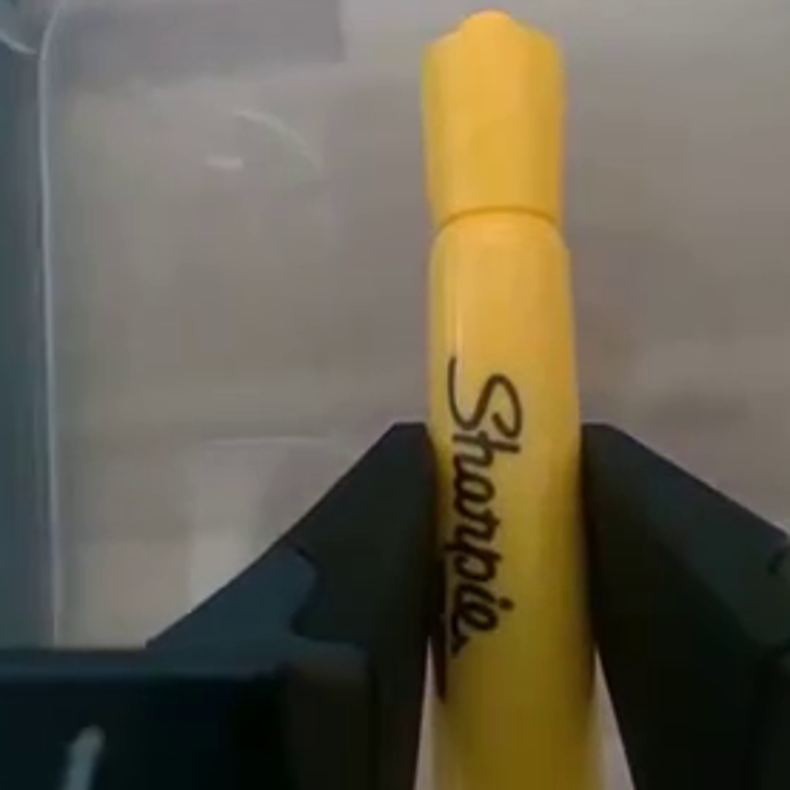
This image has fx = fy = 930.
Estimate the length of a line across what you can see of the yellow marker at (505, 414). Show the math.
True span ≈ 1.5 cm
Edges: (431, 416), (577, 414)
Span in the image = √((577 − 431)² + (416 − 414)²) = 146 px
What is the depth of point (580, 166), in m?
0.131
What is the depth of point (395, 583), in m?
0.070
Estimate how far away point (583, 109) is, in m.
0.132
